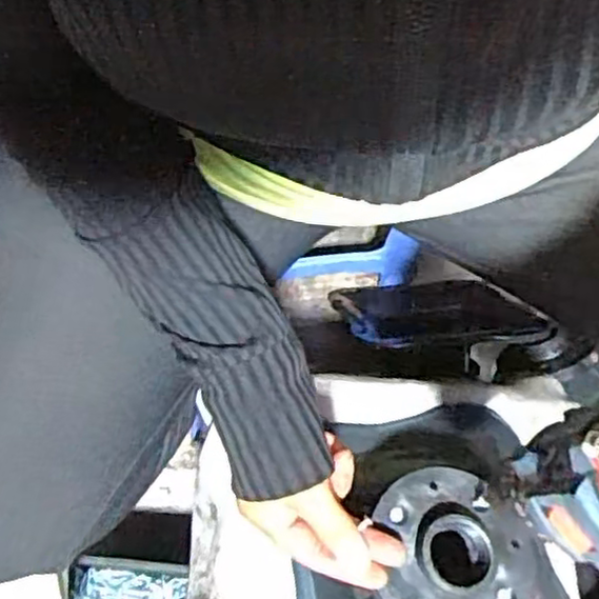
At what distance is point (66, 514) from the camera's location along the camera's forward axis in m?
0.415

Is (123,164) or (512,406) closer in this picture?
(123,164)

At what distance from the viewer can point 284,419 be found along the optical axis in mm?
405

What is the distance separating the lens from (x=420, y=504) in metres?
0.470

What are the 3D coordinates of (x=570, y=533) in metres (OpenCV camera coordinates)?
(0.105, 0.091, 0.314)

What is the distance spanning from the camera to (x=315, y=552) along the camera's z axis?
0.439m

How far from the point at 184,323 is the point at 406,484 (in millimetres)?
178

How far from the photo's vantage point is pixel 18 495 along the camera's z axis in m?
0.393

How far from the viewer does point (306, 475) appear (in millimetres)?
411

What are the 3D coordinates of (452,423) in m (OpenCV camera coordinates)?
(0.109, 0.089, 0.561)

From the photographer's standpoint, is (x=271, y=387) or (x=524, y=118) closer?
(x=524, y=118)

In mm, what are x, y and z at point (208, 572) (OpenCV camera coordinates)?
(-67, 193, 528)

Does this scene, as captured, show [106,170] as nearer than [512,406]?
Yes

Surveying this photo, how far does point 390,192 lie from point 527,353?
0.393 meters

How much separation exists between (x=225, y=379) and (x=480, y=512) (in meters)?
0.186

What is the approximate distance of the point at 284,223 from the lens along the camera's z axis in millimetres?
498

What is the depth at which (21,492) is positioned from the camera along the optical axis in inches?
15.51

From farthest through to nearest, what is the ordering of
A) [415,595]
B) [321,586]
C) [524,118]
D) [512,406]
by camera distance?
1. [512,406]
2. [321,586]
3. [415,595]
4. [524,118]

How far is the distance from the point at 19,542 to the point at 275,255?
0.241 metres

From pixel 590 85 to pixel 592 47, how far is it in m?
0.020

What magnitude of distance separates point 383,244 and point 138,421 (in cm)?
41.1

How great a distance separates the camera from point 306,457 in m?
0.410

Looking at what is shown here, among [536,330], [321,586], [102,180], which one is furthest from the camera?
[536,330]
